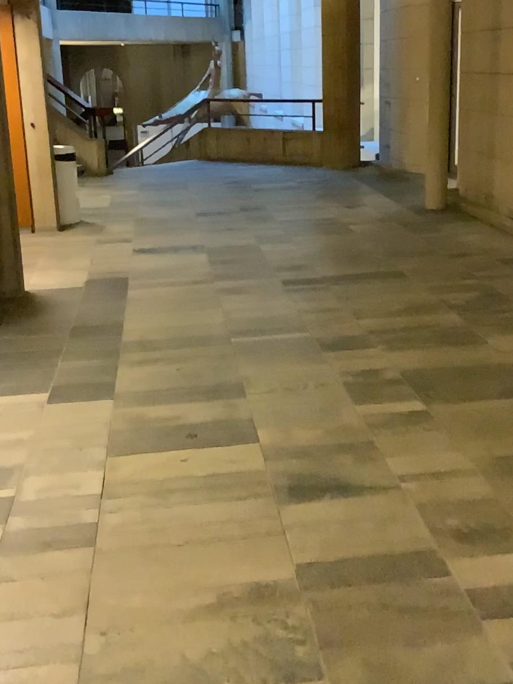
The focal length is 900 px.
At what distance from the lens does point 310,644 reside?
239 centimetres

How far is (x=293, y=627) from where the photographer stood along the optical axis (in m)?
2.46

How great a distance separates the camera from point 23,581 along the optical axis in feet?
8.94

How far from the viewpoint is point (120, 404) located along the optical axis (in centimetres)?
408

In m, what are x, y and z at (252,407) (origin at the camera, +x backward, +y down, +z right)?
(-3.98, 0.29, -0.02)

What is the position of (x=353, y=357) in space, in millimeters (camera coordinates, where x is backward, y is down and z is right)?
(-4570, 78, 494)

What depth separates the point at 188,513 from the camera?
3082 millimetres

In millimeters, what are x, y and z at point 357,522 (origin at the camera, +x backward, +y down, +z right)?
(-2983, 588, 332)

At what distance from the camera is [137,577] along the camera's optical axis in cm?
272

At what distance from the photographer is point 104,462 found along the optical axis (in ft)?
11.4

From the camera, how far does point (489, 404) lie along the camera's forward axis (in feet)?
12.8

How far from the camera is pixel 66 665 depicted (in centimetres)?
235
